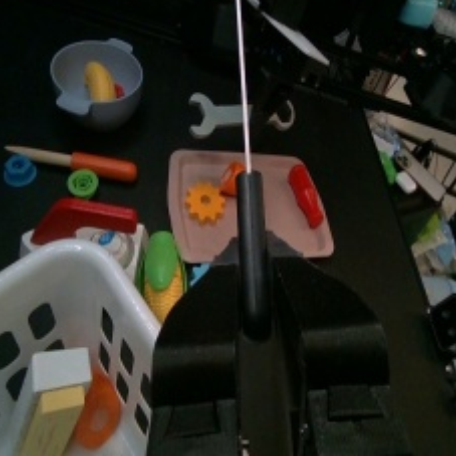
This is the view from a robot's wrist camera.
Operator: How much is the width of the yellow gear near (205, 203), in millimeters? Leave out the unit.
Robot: 48
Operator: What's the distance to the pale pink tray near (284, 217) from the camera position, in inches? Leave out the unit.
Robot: 17.3
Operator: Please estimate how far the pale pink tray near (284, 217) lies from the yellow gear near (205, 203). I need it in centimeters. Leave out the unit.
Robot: 11.1
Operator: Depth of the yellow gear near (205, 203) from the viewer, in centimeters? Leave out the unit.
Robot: 40.8
